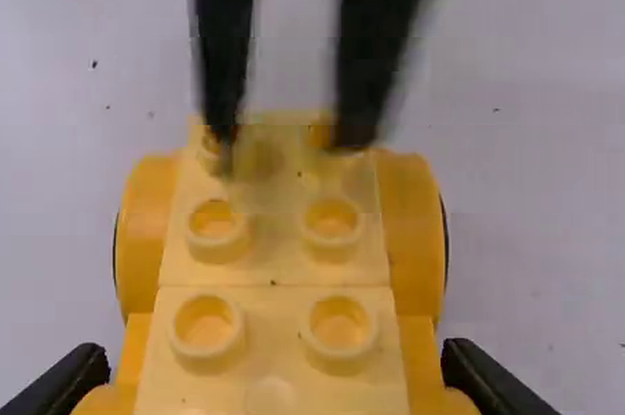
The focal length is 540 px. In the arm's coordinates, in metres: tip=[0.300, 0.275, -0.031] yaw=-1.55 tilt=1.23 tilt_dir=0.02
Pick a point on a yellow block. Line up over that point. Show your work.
Yellow block: pixel (273, 389)
Spot straight below the gripper: (280, 372)
Error right in the image ≈ 0.000 m
Error up in the image ≈ -0.015 m
Image right, in the arm's axes = (cos(yaw), sin(yaw)) = (cos(-1.55), sin(-1.55)) = (0.021, -1.000)
Image up, in the arm's axes = (-sin(yaw), cos(yaw)) = (1.000, 0.021)
Move = error right * image right + error up * image up = 0.000 * (0.021, -1.000) + (-0.015) * (1.000, 0.021) = (-0.015, 0.000) m
Target = tip + move = (0.300, 0.275) + (-0.015, 0.000) = (0.285, 0.275) m
Distance to move = sqrt((-0.015)^2 + 0.000^2) = 0.015 m
Lined up already (within 0.02 m)? 0.015 < 0.02, so yes
